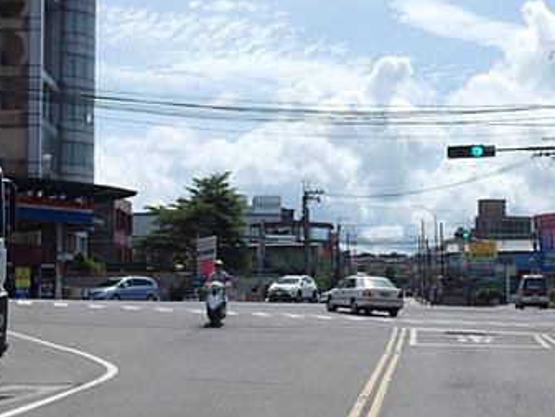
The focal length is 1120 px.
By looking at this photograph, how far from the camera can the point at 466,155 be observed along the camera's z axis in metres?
34.0

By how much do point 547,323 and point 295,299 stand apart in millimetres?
22853

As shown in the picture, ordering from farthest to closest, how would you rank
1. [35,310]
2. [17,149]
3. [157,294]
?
1. [17,149]
2. [157,294]
3. [35,310]

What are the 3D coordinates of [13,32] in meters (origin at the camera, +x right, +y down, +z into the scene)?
(-18.32, -12.27, 78.42)

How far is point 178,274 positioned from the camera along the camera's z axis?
245 ft

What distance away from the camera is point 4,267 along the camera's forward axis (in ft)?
56.4

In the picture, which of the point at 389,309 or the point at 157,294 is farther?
the point at 157,294

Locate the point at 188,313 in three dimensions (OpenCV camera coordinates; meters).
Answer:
(-2.68, 3.18, 33.86)

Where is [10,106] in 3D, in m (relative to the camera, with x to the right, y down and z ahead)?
(-18.72, -7.18, 79.17)

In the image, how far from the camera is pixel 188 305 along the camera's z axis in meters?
39.2

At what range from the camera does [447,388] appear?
1608 cm

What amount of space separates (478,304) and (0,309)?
209 feet

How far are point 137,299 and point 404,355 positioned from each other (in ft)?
110

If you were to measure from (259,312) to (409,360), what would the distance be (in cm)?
1541

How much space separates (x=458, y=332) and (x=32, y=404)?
17013 millimetres

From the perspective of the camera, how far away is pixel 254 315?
3394 cm

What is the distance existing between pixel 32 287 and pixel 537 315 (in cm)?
3177

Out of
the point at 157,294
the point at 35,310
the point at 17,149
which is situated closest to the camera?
the point at 35,310

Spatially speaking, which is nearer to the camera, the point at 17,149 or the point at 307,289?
the point at 307,289

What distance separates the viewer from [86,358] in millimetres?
20851

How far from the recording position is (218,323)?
29011 mm

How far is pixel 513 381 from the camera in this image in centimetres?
1711
